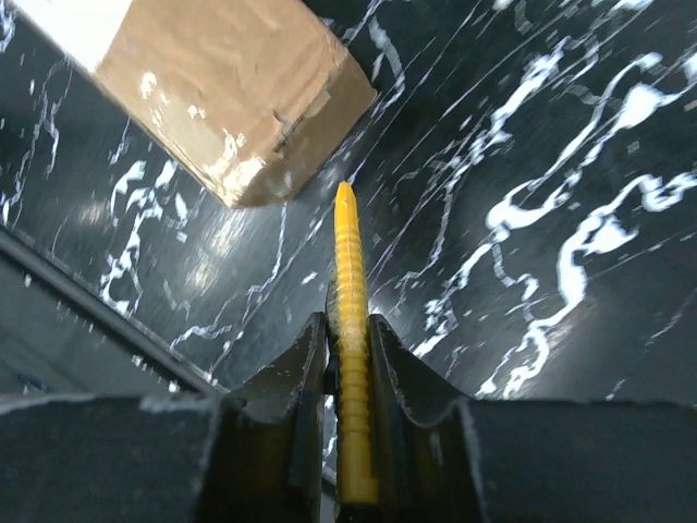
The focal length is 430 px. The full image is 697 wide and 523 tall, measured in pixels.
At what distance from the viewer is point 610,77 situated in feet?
0.65

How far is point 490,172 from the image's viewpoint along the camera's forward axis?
21.2 centimetres

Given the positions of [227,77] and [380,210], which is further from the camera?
[380,210]

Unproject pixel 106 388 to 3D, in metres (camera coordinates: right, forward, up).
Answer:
(-0.157, 0.269, -0.078)

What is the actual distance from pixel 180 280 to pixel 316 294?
8.2 cm

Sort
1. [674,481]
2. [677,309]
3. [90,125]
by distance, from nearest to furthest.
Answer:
[674,481], [677,309], [90,125]

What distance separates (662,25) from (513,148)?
0.265 ft

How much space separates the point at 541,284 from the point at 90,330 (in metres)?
0.27

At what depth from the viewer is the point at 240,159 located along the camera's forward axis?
0.14 m

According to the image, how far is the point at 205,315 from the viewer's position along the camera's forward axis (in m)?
0.25

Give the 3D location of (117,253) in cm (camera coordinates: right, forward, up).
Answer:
(-14.1, 25.3, 0.8)

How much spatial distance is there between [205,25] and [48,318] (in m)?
0.22

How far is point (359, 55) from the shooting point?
0.695 feet

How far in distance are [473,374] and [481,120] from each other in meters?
0.13

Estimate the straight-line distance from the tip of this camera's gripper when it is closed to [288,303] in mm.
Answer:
99

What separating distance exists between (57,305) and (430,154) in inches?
9.64

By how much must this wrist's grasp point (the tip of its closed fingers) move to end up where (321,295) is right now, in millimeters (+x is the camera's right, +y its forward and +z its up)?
(-15, 88, 3)

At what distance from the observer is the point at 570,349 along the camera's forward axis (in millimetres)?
222

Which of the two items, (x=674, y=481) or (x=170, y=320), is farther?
(x=170, y=320)

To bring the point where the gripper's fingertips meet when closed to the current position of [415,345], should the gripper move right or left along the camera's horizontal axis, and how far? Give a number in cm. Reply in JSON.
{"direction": "right", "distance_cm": 3.6}

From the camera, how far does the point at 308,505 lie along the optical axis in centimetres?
7.3

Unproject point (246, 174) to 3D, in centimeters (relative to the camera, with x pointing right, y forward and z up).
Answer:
(-3.6, 14.5, 3.1)

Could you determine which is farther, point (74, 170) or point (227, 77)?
point (74, 170)

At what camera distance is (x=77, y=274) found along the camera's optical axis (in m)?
0.26

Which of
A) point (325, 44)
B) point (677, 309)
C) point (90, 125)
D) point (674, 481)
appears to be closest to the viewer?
point (674, 481)

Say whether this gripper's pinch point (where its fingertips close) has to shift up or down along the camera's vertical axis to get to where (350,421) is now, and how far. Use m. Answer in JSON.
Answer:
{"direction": "down", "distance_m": 0.018}

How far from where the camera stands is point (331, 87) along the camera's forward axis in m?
0.15
